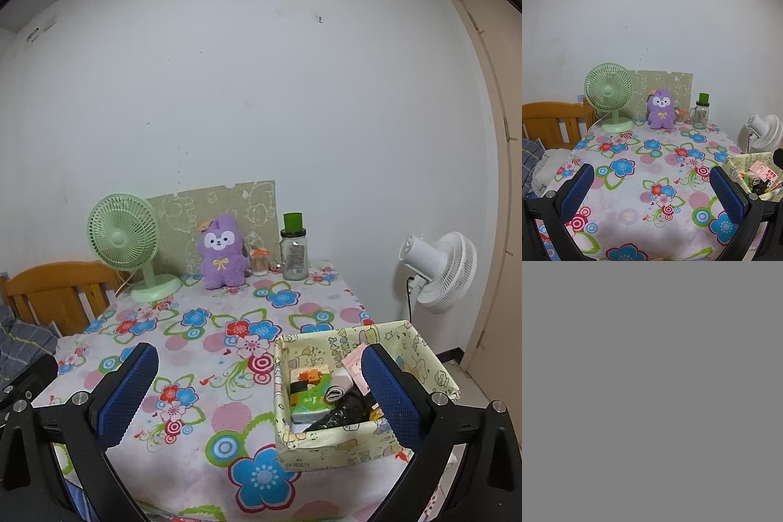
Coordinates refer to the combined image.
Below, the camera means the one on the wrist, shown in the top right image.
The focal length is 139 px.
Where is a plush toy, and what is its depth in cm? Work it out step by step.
Position in the image: (661, 109)
Opposite edges: (647, 110), (674, 108)
Apparent size = √((674 - 647)² + (110 - 108)²) = 27 px
Actual size ≈ 14.0 cm
Distance from the camera = focal length × actual size / apparent size = 139 × 14.0 / 27 = 72.1 cm
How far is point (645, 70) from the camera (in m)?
0.716
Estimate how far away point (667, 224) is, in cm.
24.1
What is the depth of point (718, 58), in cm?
68.7
